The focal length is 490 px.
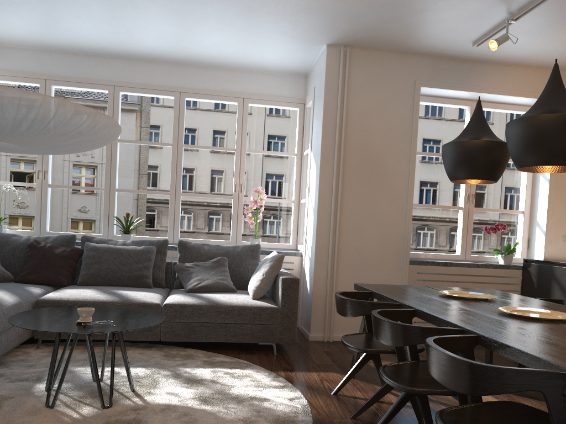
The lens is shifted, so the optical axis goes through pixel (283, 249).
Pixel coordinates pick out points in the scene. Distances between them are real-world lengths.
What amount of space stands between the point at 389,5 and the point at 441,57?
1.22 meters

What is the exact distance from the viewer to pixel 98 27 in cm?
444

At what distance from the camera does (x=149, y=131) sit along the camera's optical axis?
58.3 metres

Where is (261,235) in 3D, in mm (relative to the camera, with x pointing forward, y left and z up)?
(58454, 2545, 1587)

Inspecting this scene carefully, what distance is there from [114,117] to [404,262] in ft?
11.1

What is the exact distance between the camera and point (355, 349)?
280 cm

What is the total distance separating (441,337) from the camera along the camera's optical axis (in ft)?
6.06

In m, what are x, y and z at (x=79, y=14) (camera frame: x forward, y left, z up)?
(4.18, 1.74, 2.01)

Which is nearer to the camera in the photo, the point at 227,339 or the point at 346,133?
the point at 227,339

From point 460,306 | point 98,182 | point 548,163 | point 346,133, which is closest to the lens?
point 548,163

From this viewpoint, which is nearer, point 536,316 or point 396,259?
point 536,316

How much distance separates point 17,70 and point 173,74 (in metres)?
1.58

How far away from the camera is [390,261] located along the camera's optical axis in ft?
15.6

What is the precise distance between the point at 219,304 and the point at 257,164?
183 feet

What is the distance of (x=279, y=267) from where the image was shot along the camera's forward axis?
13.9ft

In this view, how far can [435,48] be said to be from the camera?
4512 millimetres

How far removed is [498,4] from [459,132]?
5044 centimetres

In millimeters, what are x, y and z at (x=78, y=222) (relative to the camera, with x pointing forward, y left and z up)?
(58379, 24459, 3169)

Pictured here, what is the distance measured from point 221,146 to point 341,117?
5603cm

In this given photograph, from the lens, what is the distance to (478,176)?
9.71 ft

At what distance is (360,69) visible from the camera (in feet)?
15.1

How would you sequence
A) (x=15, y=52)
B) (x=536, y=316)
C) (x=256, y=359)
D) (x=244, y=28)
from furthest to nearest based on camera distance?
(x=15, y=52) > (x=244, y=28) > (x=256, y=359) > (x=536, y=316)
